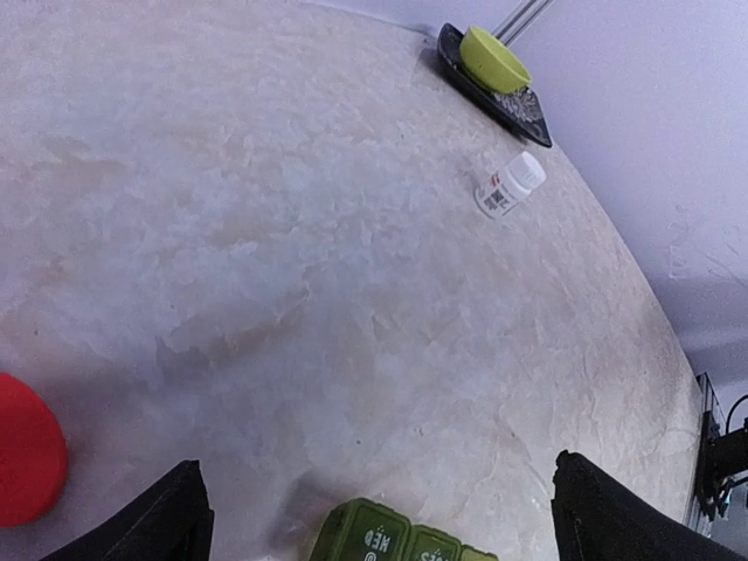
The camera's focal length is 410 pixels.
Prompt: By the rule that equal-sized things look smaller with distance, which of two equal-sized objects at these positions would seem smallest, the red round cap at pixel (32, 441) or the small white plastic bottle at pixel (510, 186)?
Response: the small white plastic bottle

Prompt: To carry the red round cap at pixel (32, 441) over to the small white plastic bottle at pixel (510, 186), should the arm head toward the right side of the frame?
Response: yes

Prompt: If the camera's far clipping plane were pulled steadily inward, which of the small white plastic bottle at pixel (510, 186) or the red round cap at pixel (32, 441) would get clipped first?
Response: the small white plastic bottle

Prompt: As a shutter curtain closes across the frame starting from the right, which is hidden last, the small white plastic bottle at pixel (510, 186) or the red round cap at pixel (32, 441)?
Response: the red round cap

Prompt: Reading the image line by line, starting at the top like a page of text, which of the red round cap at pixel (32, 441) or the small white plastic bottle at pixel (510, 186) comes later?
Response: the red round cap

